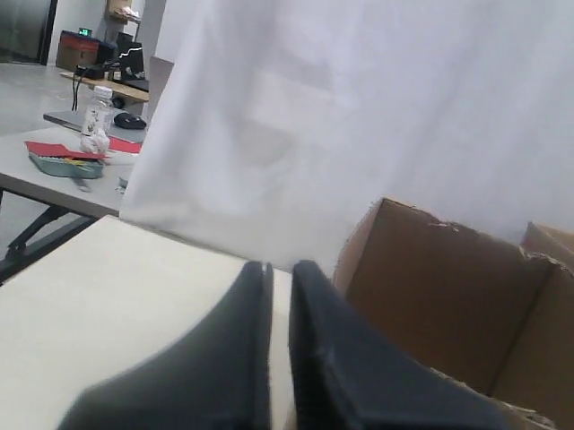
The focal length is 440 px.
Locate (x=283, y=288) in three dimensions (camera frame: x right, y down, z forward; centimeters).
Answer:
(0.0, 2.1, 10.0)

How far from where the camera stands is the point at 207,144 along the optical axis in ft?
2.182

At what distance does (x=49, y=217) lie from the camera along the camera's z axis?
1016 millimetres

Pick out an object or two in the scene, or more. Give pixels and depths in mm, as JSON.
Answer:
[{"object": "cardboard box", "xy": [439, 296], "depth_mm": 515}]

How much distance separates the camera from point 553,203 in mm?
680

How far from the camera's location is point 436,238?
0.499 meters

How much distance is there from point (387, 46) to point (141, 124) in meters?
1.001

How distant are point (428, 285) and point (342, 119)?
0.267 meters

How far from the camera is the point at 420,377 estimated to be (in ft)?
0.210

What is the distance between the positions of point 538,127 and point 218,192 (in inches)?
19.08

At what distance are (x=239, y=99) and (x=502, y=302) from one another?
17.01 inches

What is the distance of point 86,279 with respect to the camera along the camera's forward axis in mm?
539

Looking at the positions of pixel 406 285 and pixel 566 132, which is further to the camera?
pixel 566 132

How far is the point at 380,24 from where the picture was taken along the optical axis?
24.19 inches

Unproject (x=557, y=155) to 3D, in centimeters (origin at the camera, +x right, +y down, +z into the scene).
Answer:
(40.3, -5.9, 66.2)

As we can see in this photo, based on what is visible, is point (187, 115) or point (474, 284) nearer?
point (474, 284)

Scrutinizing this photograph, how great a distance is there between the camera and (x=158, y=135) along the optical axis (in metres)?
0.657

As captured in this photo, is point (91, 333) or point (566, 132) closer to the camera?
point (91, 333)
